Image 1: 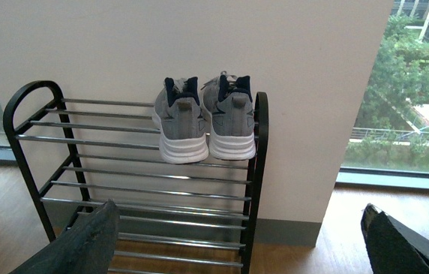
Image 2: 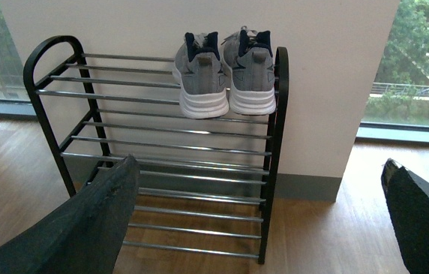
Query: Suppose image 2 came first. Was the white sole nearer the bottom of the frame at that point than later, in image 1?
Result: No
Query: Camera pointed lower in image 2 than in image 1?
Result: Yes
